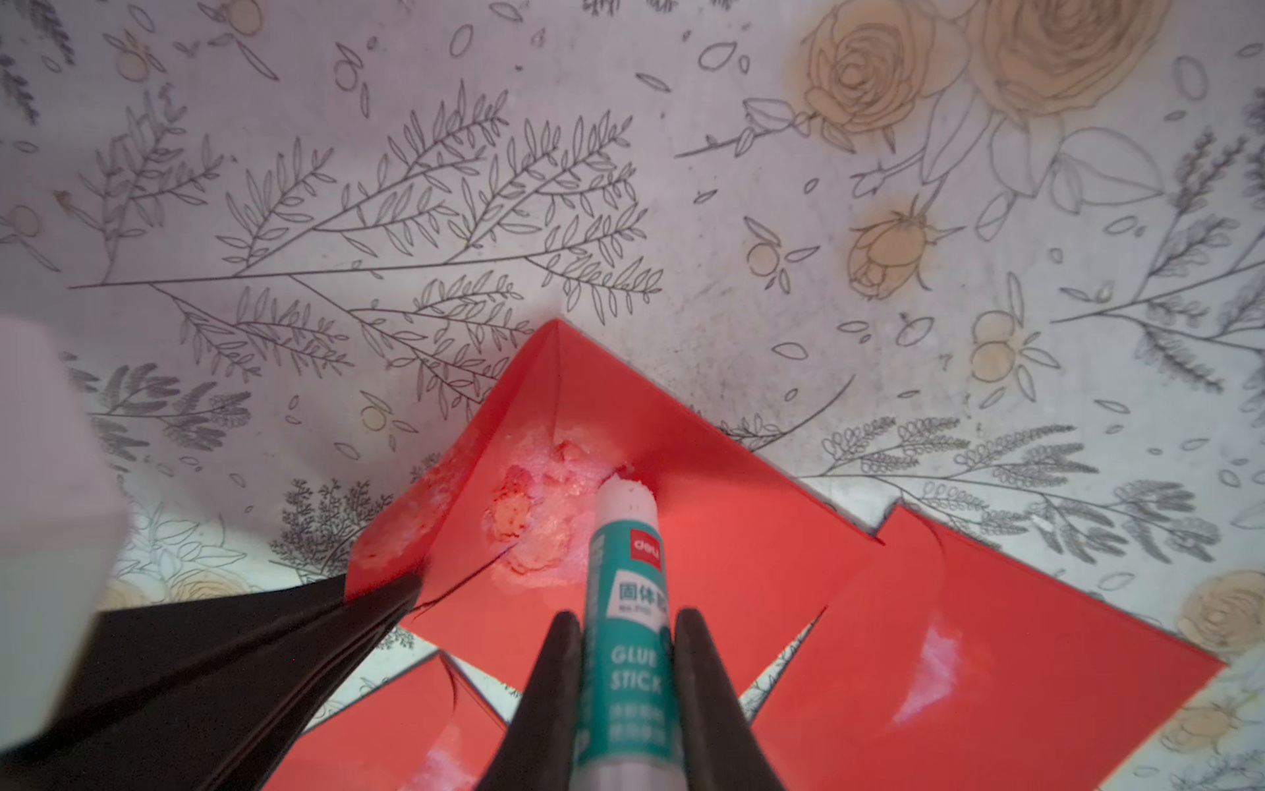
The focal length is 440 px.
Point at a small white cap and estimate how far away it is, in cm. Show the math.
Location: (626, 501)
Endpoints: (597, 500), (655, 503)
Span in pixels = sqrt((655 - 597)^2 + (503 - 500)^2) = 58 px
True span ≈ 1.4 cm
Distance = focal length * true span / span in pixels = 440 * 1.4 / 58 = 10.6 cm
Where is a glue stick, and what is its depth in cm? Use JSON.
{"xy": [630, 751], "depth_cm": 6.1}
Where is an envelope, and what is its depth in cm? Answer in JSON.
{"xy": [419, 734], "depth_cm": 15.4}
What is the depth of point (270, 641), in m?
0.100
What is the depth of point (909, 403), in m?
0.110
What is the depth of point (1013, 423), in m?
0.107
